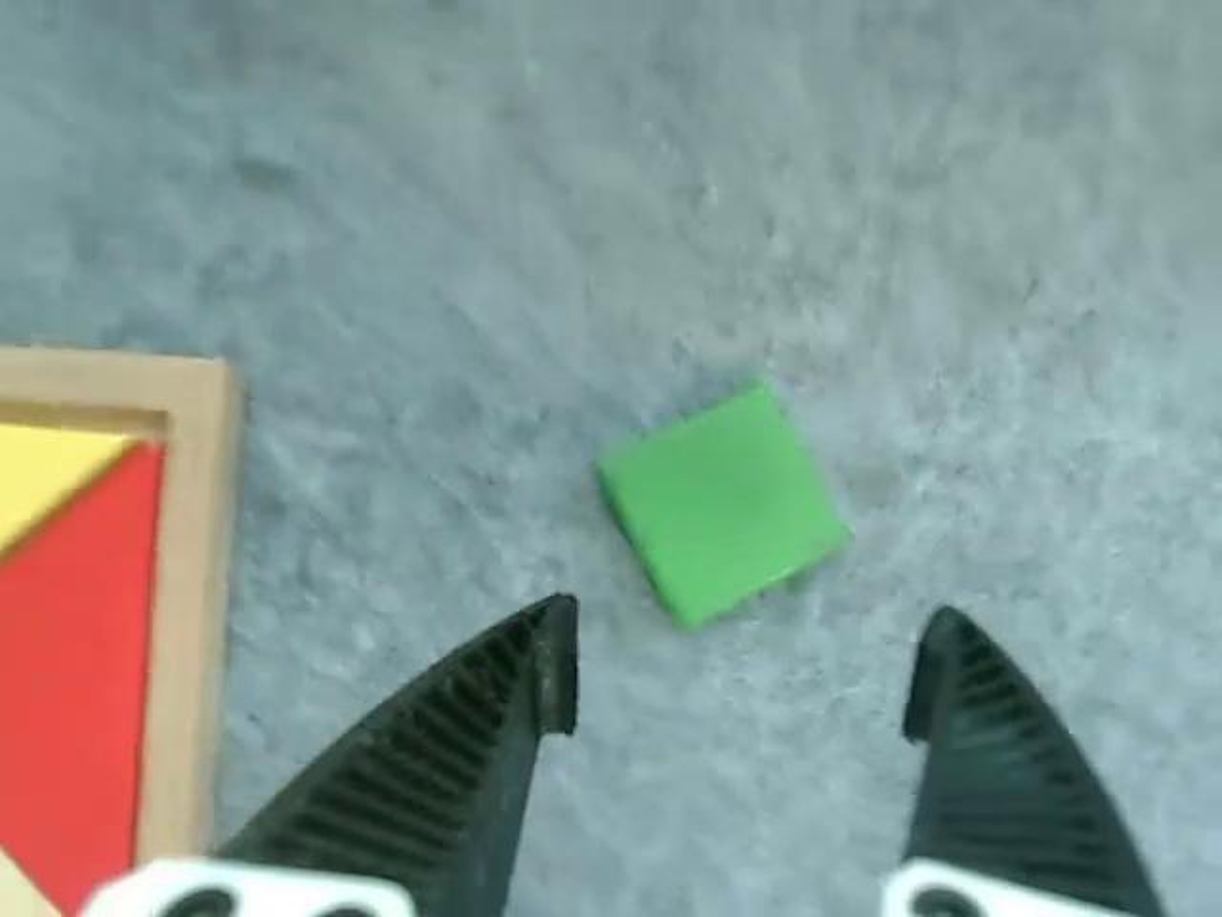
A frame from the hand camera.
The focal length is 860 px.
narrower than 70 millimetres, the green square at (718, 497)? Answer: Yes
